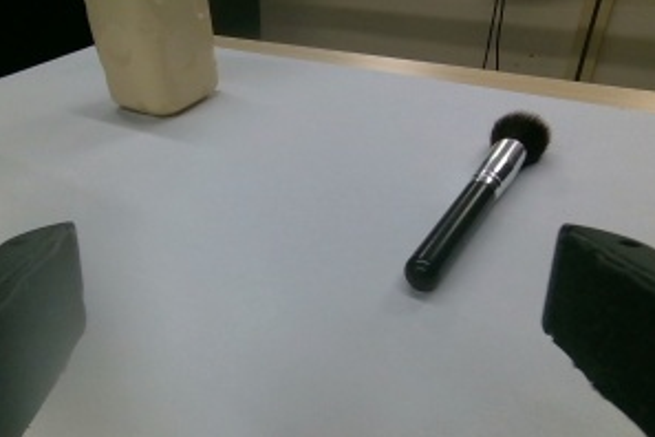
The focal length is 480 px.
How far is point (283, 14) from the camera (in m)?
1.685
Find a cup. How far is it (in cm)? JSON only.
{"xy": [144, 1], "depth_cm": 35.5}
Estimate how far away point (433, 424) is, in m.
0.168
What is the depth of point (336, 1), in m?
1.556
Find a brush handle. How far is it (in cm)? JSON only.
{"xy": [426, 265], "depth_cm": 21.6}
